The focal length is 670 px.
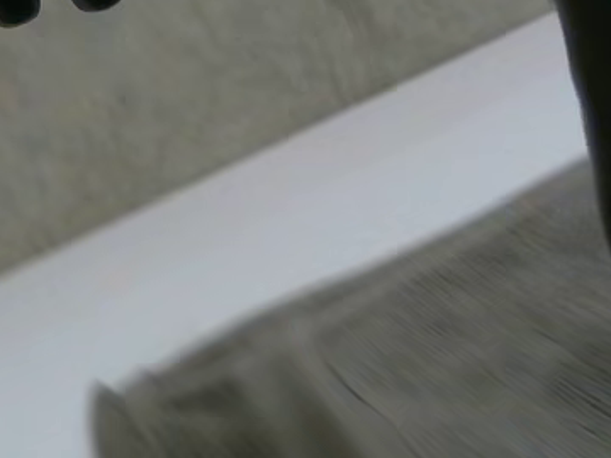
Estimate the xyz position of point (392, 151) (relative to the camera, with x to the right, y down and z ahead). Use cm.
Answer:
(6.9, -6.1, 52.5)

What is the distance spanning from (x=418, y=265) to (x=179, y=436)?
0.505ft

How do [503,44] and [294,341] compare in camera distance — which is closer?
[294,341]

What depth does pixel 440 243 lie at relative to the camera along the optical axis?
0.382 m

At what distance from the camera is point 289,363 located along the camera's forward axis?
1.101 ft

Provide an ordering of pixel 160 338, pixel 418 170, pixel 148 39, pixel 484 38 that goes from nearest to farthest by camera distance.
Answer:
pixel 160 338
pixel 418 170
pixel 148 39
pixel 484 38

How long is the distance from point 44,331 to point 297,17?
366 mm

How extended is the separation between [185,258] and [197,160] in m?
0.170

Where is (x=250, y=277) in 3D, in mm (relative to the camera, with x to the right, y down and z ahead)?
(-35, 30, 427)

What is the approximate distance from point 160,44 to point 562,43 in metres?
0.377

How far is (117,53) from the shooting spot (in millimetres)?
581

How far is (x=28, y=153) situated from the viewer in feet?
1.895

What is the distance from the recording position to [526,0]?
0.718m

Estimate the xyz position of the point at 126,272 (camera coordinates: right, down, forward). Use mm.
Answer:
(-136, 32, 507)

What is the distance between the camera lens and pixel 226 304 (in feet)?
1.335

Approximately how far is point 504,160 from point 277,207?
0.562 feet

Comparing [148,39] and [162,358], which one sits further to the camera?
[148,39]

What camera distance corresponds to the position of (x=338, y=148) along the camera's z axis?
0.581 metres

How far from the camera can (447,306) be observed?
0.338m

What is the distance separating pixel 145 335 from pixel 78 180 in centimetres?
24.3

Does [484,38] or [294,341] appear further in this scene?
[484,38]

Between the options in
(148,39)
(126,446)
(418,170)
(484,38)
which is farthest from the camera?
(484,38)

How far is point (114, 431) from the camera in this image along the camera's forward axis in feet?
1.101
